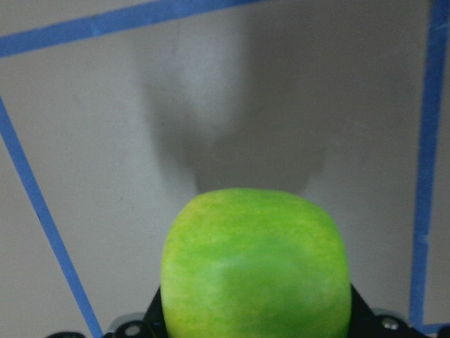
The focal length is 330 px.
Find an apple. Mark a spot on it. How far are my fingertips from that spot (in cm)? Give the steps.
Where the fingertips would meet: pixel (252, 287), depth ≈ 16.0 cm
Apple: pixel (255, 267), depth ≈ 12.9 cm
Ahead = object depth - fingertip depth = 12.9 - 16.0 = -3.1 cm
Right of the fingertips ≈ -0.1 cm
Down from the fingertips ≈ -1.9 cm
Straight-line distance = √(ahead² + right² + down²) = √((-3.1)² + (-0.1)² + (-1.9)²) = 3.6 cm
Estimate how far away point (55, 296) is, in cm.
24.4
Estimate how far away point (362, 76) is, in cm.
17.1
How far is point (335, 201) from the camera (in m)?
0.20
